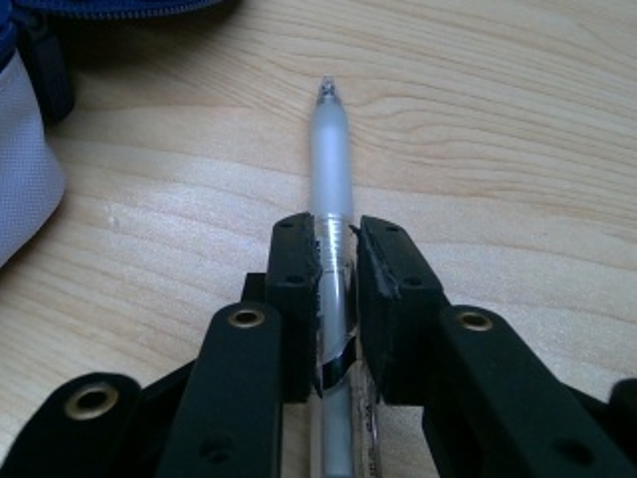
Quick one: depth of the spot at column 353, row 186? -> about 4.8 inches
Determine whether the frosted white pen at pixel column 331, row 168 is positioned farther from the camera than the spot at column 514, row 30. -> no
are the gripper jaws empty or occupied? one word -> Occupied
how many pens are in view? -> There is one pen.
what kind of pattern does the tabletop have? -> It has a light wood grain pattern.
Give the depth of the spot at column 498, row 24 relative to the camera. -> about 6.7 inches
